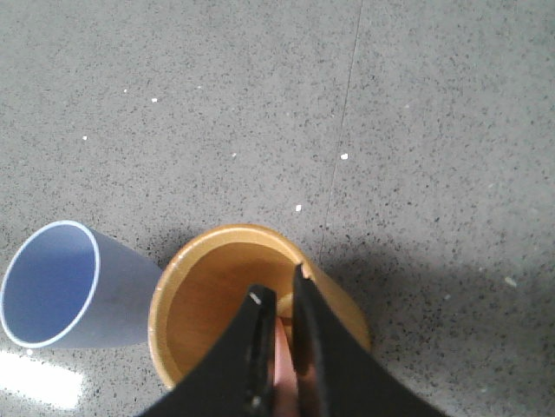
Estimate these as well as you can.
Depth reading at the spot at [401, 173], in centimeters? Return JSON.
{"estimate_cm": 32.1}
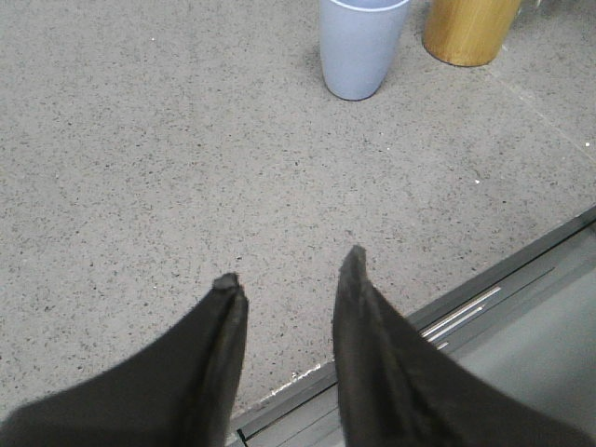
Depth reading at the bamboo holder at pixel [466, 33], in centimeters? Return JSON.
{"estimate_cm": 44.6}
